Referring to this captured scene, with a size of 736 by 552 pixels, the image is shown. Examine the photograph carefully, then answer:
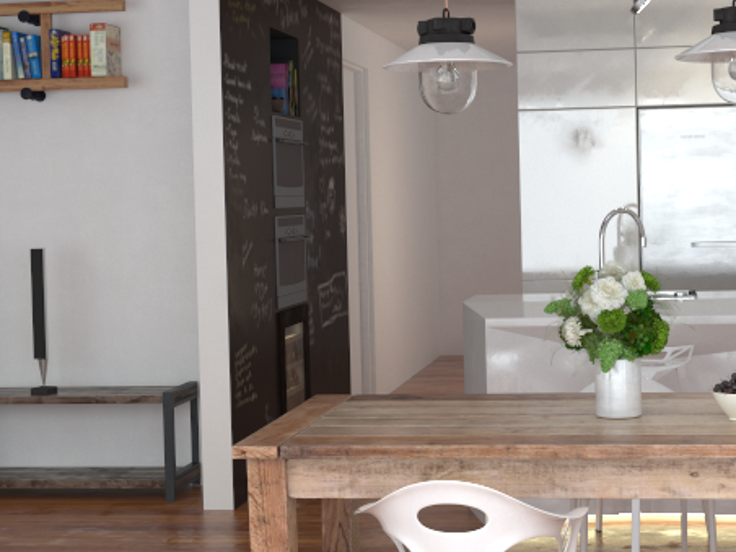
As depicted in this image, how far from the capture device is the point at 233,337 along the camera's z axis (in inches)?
258

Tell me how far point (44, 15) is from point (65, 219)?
985 mm

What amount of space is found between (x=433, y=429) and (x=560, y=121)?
397 cm

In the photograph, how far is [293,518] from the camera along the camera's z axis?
3.90 meters

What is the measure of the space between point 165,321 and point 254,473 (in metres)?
3.36

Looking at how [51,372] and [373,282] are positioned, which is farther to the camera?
[373,282]

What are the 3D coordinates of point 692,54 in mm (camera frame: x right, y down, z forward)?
(930, -635, 4066)

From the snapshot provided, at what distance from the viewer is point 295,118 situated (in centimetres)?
768

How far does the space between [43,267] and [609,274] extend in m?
3.62

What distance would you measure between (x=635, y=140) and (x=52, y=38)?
118 inches

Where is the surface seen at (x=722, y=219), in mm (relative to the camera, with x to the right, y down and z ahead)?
(1871, -300, 7511)

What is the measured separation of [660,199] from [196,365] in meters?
2.56

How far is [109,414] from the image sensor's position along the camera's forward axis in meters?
7.20

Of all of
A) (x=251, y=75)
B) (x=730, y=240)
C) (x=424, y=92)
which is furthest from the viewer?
(x=730, y=240)

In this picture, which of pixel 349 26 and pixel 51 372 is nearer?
pixel 51 372

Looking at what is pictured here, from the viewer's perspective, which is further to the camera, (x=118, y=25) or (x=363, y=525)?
(x=118, y=25)

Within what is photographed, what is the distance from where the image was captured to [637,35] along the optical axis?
24.7 feet

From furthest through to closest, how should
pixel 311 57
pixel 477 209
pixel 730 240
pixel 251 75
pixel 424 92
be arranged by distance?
pixel 477 209 → pixel 311 57 → pixel 730 240 → pixel 251 75 → pixel 424 92

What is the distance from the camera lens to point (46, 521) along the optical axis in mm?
6447

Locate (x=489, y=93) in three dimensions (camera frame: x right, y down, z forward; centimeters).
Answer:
(104, -156, 1230)

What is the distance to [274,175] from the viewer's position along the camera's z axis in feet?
23.7

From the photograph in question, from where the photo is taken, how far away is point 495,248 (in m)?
12.4

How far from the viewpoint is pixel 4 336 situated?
729 centimetres
